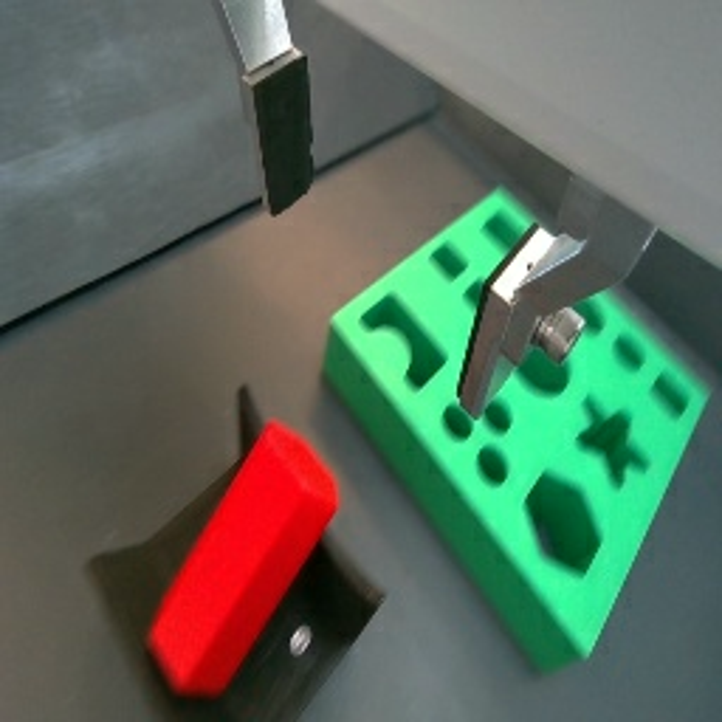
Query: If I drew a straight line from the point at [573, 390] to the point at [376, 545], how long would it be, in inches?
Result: I get 7.0 inches.
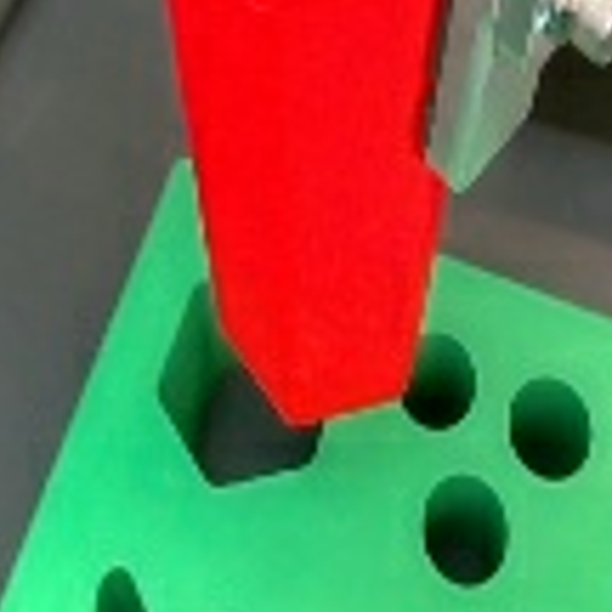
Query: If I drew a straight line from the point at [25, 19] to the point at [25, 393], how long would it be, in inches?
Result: I get 5.2 inches.
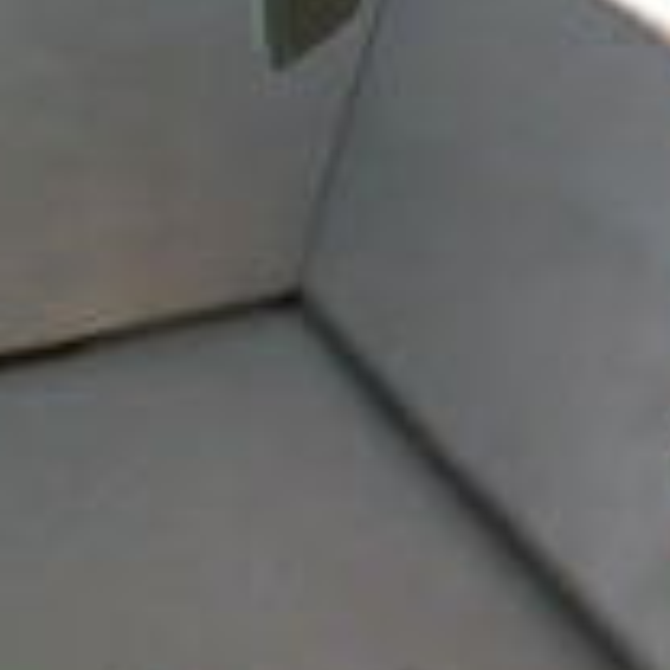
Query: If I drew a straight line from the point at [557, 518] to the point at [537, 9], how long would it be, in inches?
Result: I get 8.7 inches.
